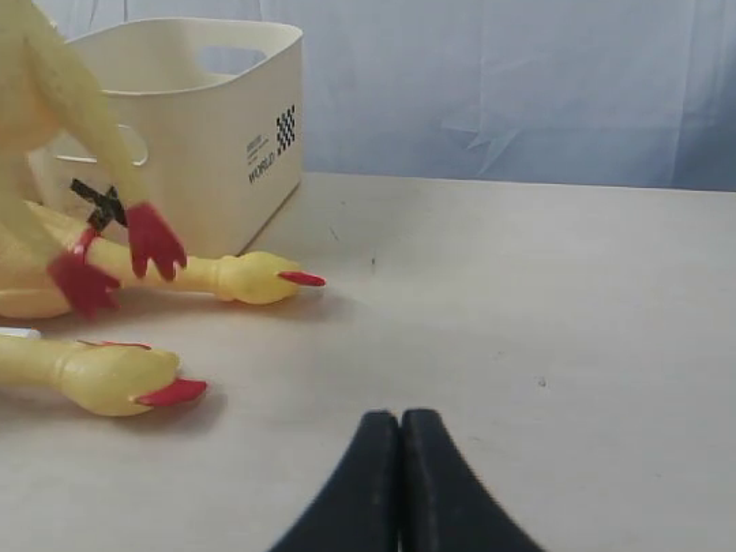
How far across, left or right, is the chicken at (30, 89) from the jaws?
6.6 inches to the left

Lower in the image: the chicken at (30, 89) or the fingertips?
the fingertips

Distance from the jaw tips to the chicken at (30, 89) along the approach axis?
8.8 inches

